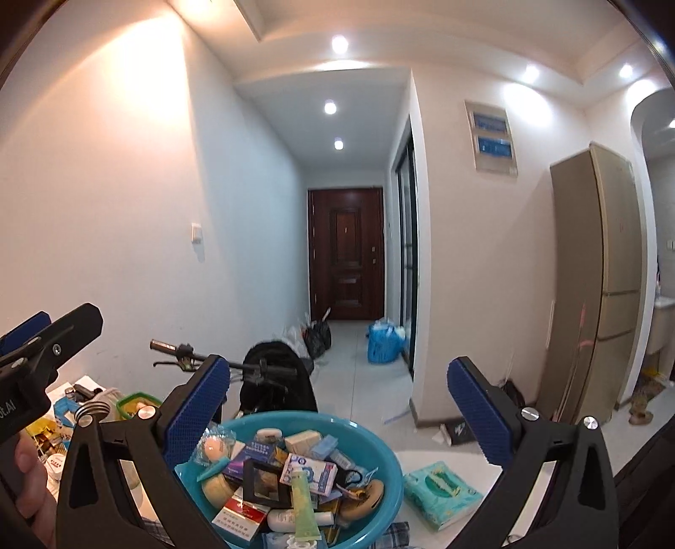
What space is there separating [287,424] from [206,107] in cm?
160.3

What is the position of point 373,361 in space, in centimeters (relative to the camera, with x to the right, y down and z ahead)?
(38.6, 83.4, 263.0)

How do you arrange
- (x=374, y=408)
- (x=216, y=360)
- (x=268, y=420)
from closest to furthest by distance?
(x=216, y=360) < (x=268, y=420) < (x=374, y=408)

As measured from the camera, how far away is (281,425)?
444 mm

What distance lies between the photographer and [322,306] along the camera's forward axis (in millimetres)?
4128

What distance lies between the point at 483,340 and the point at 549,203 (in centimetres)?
100.6

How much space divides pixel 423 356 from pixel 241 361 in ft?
4.089

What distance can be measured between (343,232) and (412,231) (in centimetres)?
182.1

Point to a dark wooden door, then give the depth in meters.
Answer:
(346, 249), 4.011 meters

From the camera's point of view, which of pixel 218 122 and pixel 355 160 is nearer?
pixel 218 122

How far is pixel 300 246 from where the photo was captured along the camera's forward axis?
357.3 centimetres

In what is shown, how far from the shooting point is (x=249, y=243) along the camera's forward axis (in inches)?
76.25

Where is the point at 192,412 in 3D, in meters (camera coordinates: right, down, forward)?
(-0.049, 0.045, 0.071)

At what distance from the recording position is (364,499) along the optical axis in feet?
0.846

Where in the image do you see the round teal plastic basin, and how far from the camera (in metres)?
[380, 460], 0.326 metres

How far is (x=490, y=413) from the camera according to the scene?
0.066 m

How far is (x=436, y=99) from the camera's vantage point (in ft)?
4.037

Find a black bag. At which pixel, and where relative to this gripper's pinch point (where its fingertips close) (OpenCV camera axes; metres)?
[319,336], offset (-0.196, 0.576, 2.752)

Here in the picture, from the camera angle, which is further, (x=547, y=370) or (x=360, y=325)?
(x=360, y=325)

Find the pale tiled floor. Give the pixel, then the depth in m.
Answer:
(363, 380), 2.219 m

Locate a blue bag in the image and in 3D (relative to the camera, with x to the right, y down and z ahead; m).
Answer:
(382,340), at (0.469, 0.598, 2.580)

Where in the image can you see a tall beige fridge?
(599, 283)

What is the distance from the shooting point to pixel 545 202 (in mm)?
1215
